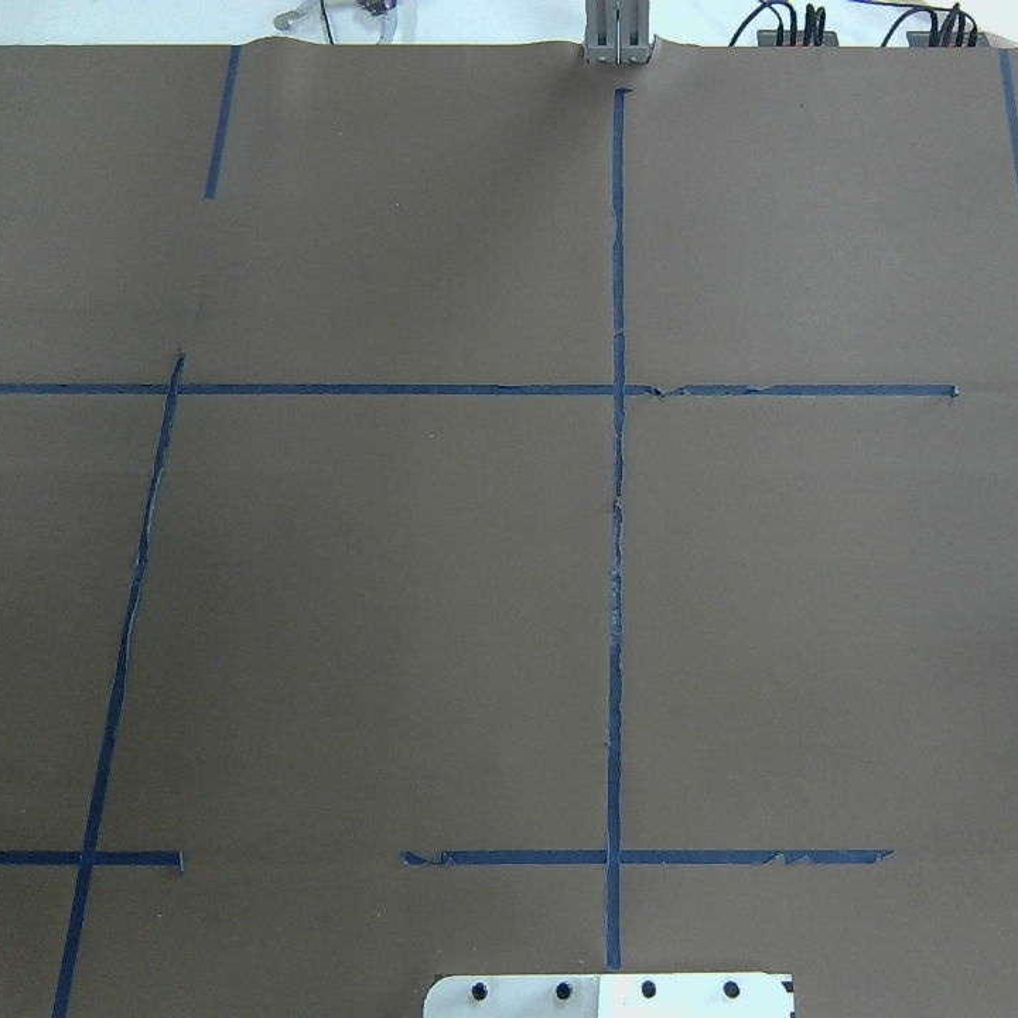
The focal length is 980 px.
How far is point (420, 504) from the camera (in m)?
0.859
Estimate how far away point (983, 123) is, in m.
1.010
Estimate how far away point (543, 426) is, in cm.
88.5
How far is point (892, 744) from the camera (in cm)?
78.9
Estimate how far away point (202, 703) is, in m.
0.793
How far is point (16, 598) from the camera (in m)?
0.823
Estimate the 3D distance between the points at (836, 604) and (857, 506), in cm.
9.1
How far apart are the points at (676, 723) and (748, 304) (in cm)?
40.1
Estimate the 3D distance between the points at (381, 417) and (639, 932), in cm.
48.8
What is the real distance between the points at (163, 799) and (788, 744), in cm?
49.3
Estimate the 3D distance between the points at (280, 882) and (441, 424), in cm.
39.9
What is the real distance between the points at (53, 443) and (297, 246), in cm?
28.2
